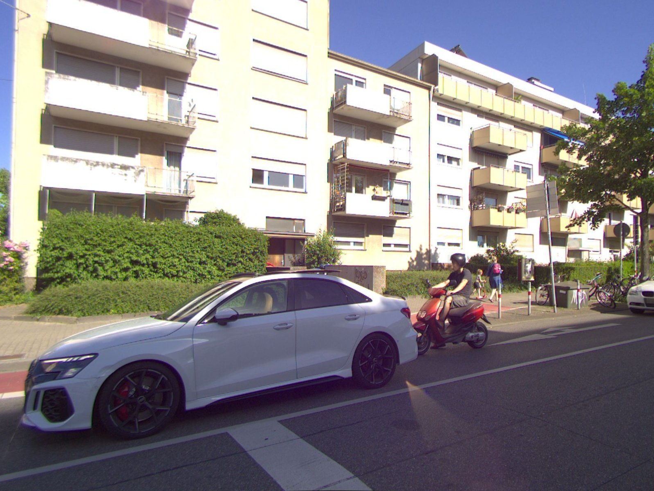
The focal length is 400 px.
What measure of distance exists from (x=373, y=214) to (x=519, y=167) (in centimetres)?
1757

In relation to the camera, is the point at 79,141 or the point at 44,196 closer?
the point at 44,196

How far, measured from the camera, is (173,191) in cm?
1625

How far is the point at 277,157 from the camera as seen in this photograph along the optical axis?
798 inches

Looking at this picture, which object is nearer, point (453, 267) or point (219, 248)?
point (453, 267)

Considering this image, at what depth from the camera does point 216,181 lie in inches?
734

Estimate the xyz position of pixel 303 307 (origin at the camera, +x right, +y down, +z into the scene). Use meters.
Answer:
(-0.27, 0.66, 4.52)

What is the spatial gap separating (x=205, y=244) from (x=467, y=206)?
2007 cm

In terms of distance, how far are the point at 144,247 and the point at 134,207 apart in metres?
4.79

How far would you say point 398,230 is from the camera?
81.8ft

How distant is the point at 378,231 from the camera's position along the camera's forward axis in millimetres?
23995

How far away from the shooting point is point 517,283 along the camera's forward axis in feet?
62.7

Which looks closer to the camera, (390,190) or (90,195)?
(90,195)

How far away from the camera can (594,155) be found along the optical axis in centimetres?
1857

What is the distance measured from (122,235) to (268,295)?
32.4ft

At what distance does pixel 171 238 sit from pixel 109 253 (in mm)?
1901

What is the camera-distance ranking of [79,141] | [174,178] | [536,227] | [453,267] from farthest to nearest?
[536,227] > [174,178] > [79,141] > [453,267]

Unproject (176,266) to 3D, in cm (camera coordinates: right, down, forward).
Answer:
(-495, 68, 1342)

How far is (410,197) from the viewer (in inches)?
922

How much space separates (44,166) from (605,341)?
16.8 meters

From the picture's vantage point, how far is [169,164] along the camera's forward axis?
18.1 metres

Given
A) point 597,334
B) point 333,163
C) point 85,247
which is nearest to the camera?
point 597,334

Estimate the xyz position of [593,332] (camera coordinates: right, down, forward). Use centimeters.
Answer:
(563, 175, 834)
